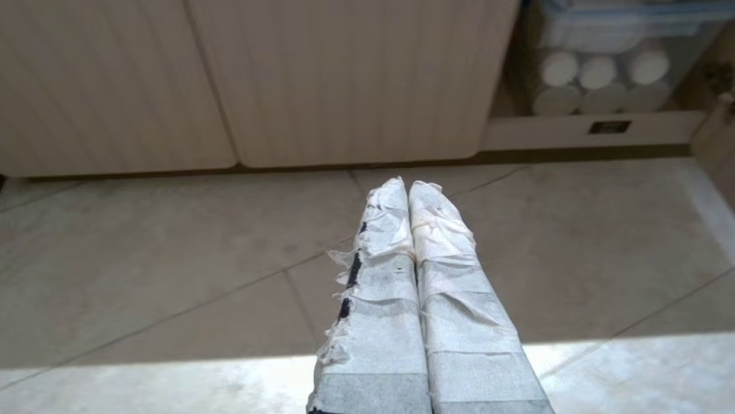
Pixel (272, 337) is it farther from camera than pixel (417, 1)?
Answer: Yes.
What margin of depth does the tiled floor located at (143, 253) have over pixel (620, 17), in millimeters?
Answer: 115
